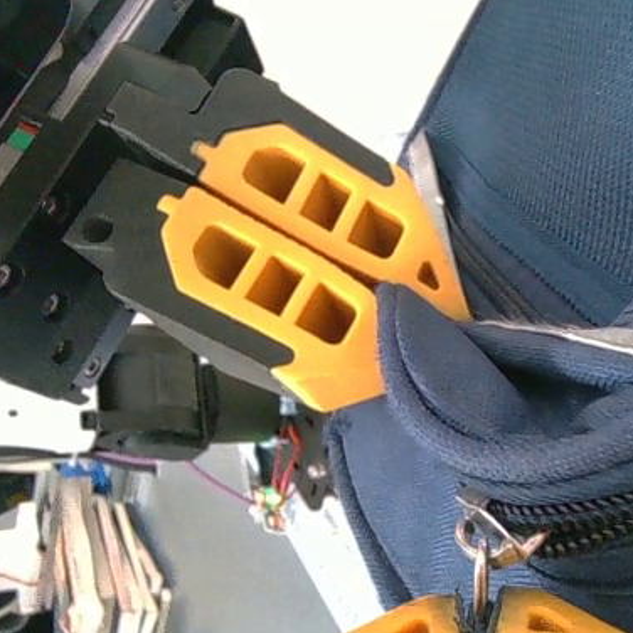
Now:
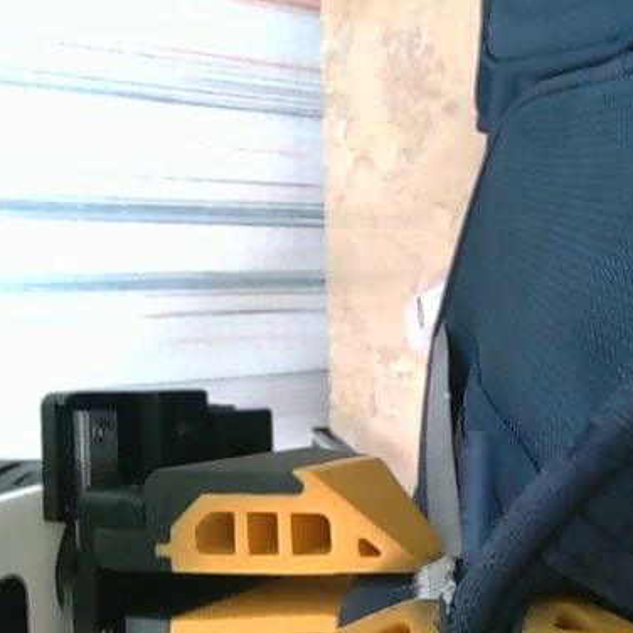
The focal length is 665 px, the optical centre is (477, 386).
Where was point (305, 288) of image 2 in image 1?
hidden
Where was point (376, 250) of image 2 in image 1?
[323, 36]
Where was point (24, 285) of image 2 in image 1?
out of view
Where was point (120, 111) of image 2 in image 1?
out of view
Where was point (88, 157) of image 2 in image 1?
out of view
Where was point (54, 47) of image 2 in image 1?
out of view
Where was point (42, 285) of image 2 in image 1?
out of view
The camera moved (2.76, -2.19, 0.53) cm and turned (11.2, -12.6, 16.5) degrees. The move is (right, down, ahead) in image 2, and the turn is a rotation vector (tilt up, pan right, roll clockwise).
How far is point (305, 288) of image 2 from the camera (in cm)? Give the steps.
Same point in image 1: hidden, so can't triangulate
Depth ≈ 75.0 cm
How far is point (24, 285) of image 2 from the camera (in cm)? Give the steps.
Same point in image 1: out of view, so can't triangulate
Depth ≈ 61.2 cm
